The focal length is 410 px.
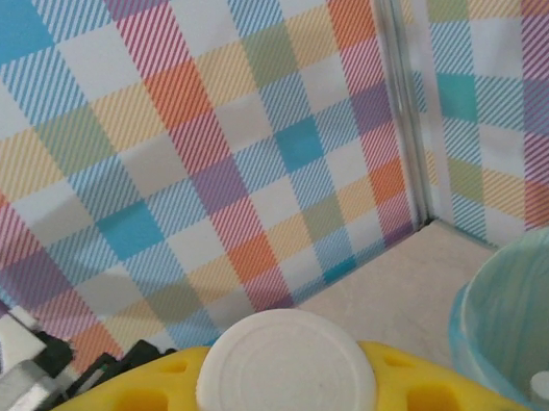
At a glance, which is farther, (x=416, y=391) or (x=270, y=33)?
(x=270, y=33)

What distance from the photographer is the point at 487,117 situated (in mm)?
697

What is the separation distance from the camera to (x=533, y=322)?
41.4 centimetres

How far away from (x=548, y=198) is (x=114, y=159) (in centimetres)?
71.0

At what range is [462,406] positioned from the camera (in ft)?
0.229

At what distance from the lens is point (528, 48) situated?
0.575 metres

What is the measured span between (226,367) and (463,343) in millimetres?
300

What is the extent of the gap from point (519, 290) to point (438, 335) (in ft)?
1.008

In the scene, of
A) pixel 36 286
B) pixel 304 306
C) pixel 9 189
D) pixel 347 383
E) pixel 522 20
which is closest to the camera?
pixel 347 383

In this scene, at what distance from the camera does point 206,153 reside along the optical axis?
72.3cm

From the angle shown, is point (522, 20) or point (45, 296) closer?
point (522, 20)

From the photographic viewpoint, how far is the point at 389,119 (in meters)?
0.862

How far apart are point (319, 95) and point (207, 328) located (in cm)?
52.0

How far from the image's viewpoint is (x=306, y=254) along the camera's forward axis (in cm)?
89.2

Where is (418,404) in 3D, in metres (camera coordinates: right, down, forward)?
(0.023, 0.032, 0.064)

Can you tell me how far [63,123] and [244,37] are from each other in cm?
31.7

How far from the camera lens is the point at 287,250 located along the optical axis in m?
0.865

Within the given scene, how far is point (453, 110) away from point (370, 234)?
0.331 m

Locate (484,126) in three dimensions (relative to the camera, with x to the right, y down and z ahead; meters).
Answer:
(0.367, -0.138, 0.711)

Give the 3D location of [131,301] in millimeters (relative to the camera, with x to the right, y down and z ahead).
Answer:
(-265, 178, 756)

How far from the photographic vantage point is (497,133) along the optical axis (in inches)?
27.37

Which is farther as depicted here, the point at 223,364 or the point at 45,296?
the point at 45,296

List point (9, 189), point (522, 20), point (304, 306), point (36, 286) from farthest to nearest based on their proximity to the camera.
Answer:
1. point (304, 306)
2. point (36, 286)
3. point (9, 189)
4. point (522, 20)
